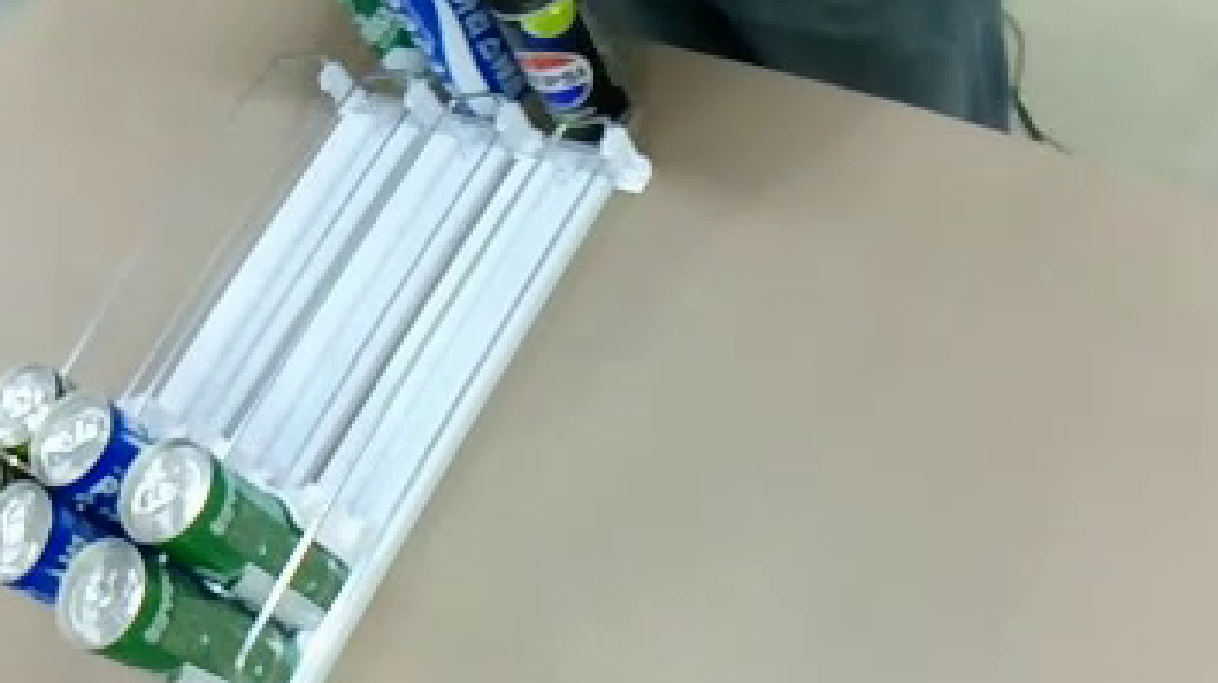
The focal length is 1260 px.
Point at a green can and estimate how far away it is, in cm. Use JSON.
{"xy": [132, 608], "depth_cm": 52.5}
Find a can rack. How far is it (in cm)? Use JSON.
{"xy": [332, 353], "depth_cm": 71.6}
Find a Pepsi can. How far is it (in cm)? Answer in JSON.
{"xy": [571, 74], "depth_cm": 66.5}
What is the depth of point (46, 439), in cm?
58.5
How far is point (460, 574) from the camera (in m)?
0.642
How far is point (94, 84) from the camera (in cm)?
92.4
